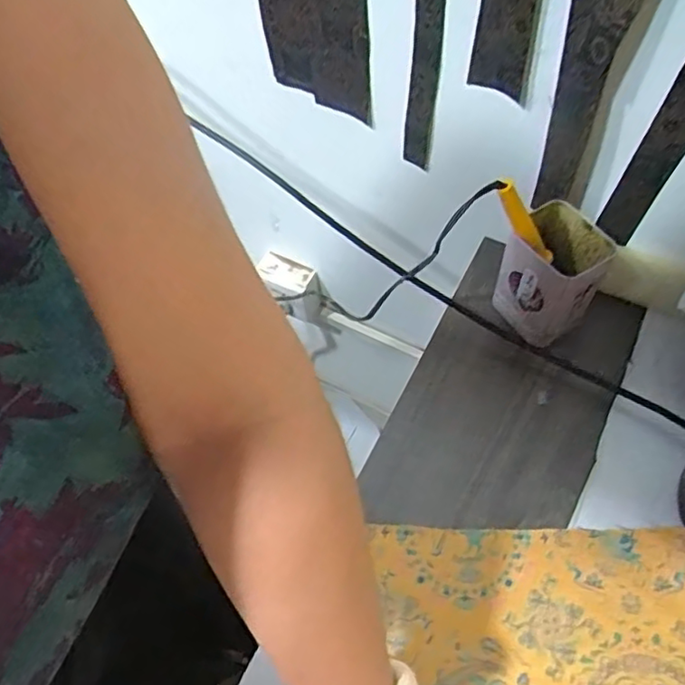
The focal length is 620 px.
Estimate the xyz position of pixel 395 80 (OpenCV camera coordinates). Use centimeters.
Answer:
(4.5, -22.3, 52.9)

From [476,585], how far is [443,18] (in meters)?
0.429

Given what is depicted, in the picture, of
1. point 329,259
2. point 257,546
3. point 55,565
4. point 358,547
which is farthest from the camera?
point 329,259

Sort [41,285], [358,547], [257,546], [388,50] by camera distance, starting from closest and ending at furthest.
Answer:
[41,285], [257,546], [358,547], [388,50]

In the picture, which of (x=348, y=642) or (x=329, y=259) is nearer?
(x=348, y=642)

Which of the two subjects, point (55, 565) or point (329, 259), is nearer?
point (55, 565)

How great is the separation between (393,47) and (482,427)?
32.2 cm

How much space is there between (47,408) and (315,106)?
0.492 metres

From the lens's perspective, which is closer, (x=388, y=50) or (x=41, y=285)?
(x=41, y=285)

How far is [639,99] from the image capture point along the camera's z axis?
473 mm

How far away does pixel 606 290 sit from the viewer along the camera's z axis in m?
0.582

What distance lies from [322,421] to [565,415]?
1.136 feet

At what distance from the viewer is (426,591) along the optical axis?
0.492 metres

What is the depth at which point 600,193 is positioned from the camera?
568mm

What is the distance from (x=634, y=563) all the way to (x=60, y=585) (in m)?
0.431

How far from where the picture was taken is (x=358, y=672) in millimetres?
307

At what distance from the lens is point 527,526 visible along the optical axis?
514 millimetres

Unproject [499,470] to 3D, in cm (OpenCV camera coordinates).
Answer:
(13.5, 10.9, 53.3)

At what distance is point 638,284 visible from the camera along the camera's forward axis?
573 millimetres

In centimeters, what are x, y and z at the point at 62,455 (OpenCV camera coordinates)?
(-9.1, 3.7, 20.5)

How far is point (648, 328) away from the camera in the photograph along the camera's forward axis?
57.9 cm

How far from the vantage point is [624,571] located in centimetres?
48.9

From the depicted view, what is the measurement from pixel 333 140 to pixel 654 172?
30.2cm
